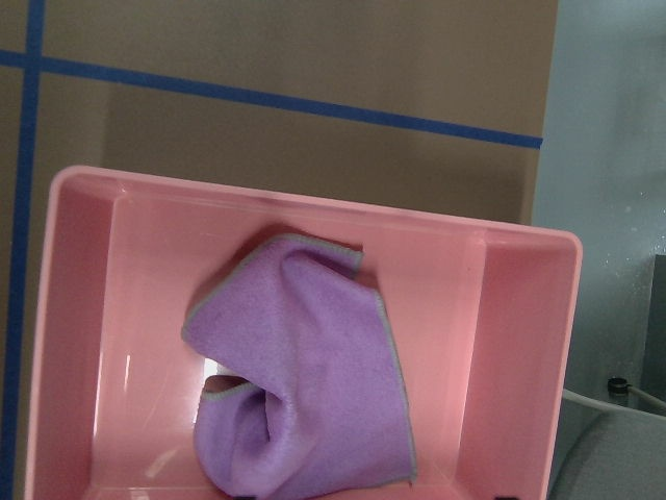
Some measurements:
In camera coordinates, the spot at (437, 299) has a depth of 0.414 meters.
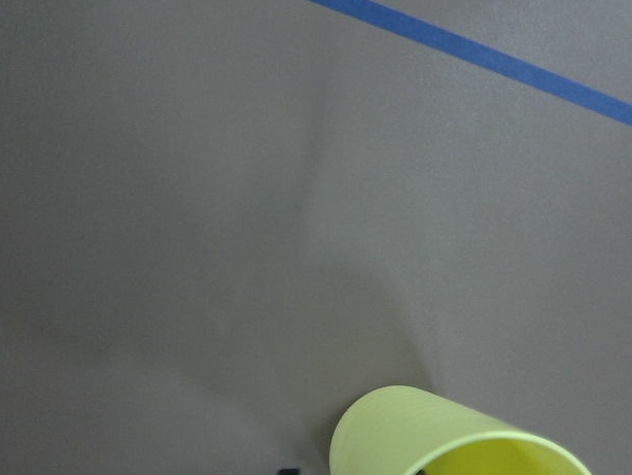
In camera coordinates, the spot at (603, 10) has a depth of 0.227 meters.
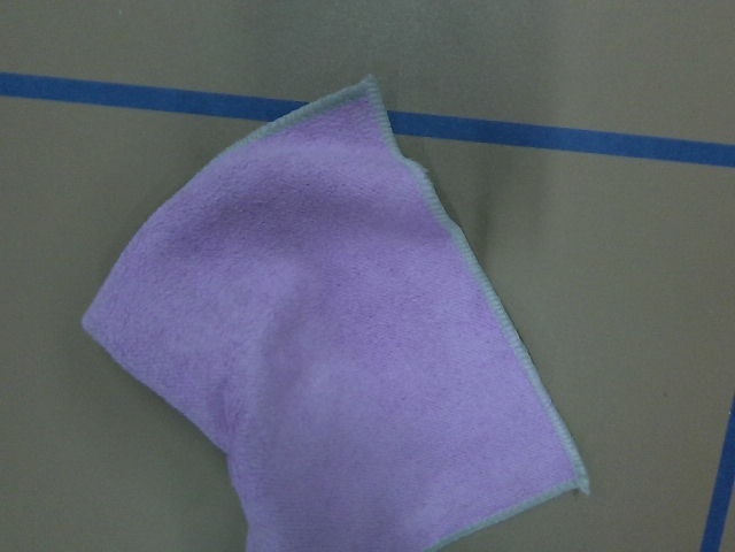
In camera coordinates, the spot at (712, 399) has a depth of 0.267 meters.
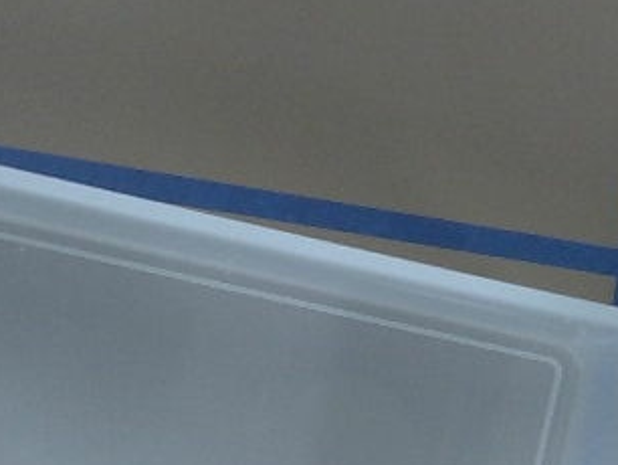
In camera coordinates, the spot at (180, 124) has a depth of 0.325 meters.
